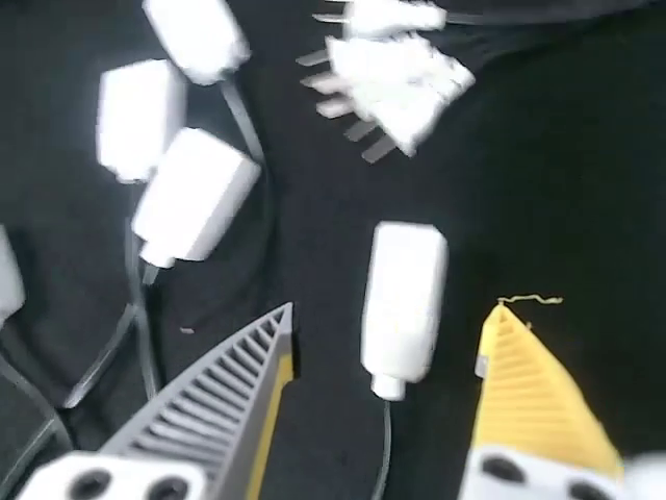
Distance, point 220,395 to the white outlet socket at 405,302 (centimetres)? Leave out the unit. 8.8
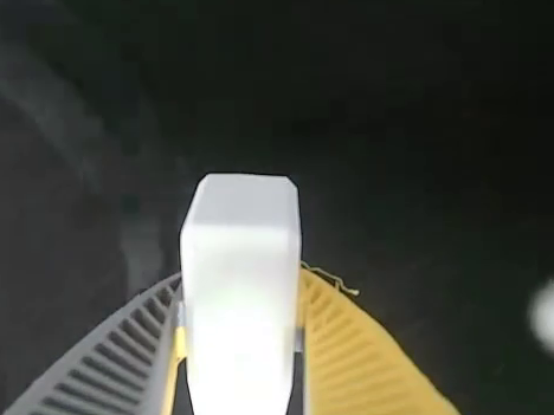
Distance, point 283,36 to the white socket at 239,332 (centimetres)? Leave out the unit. 7.2
